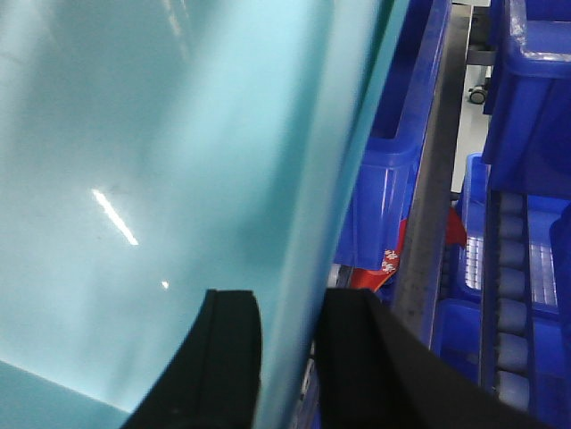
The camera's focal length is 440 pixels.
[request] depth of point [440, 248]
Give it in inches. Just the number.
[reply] 16.3
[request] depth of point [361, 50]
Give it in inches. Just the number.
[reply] 5.4
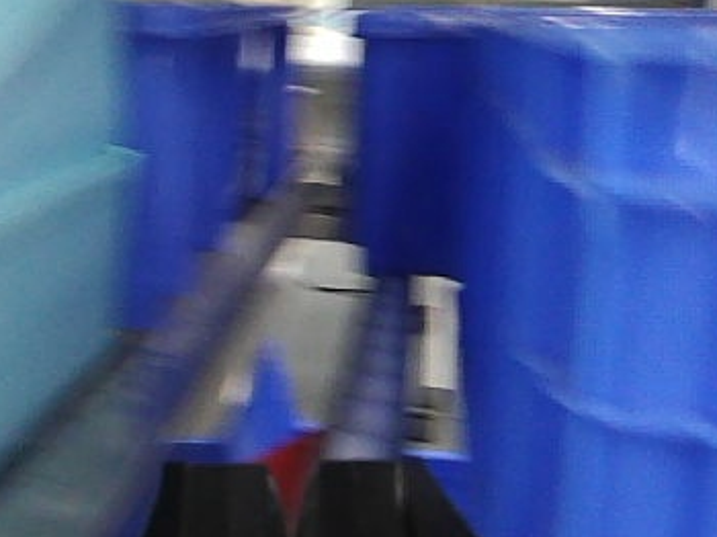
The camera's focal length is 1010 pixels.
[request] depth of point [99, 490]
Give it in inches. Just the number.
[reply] 13.3
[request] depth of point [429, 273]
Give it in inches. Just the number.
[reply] 26.5
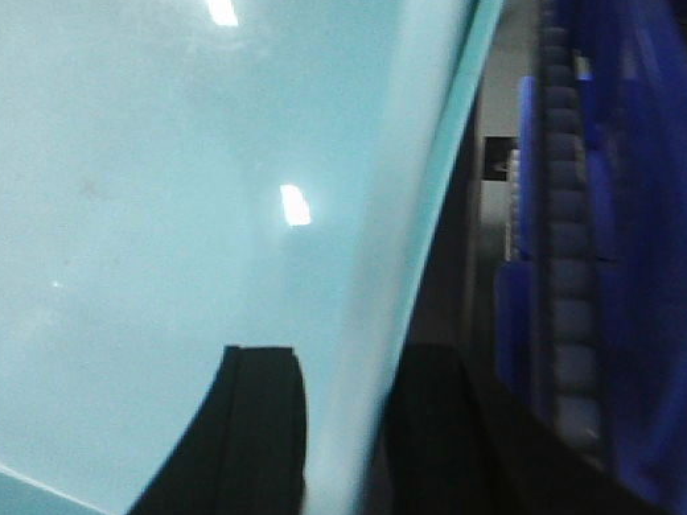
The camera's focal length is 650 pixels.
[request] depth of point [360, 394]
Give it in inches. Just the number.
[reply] 3.9
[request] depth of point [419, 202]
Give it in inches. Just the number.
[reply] 4.1
